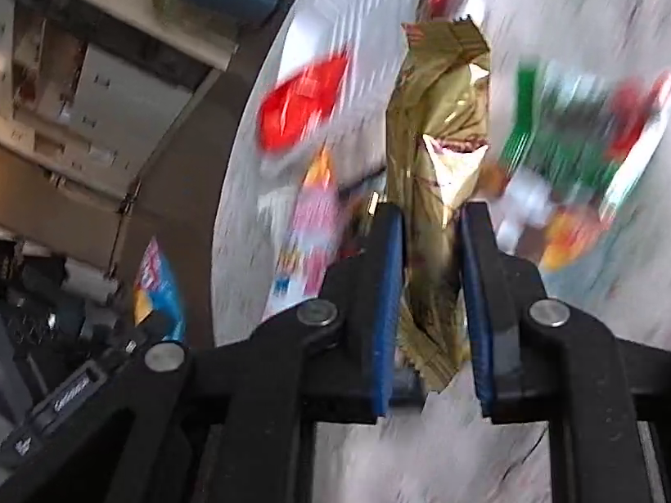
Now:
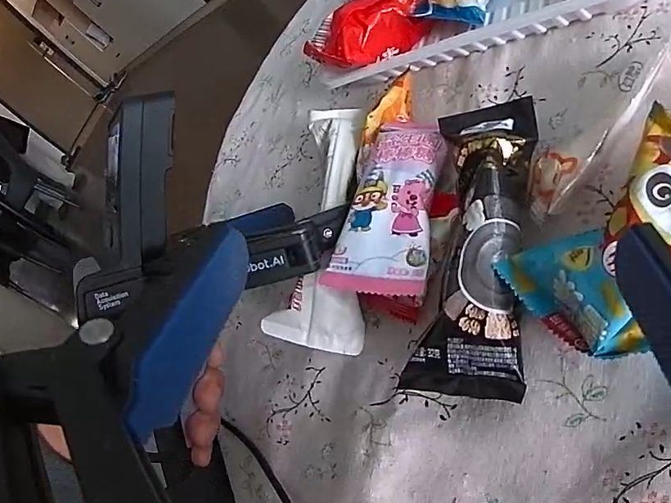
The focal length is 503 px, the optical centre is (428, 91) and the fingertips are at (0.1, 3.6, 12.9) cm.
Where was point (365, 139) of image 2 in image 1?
[292, 214]
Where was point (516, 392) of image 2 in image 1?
[422, 404]
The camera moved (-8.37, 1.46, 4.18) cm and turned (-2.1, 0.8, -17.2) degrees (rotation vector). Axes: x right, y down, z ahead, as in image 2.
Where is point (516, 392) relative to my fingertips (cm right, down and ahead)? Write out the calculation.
Match in image 1: (422, 404)
Lens distortion: too large to triangulate
Depth ~ 16.6 cm
Right of the camera ~ 3.4 cm
Down from the camera ~ 11.6 cm
From the fingertips = (right, down, depth) - fingertips = (3.4, 11.6, 16.6) - (0.1, 3.6, 12.9) = (3.3, 8.0, 3.7) cm
Between the fingers? no
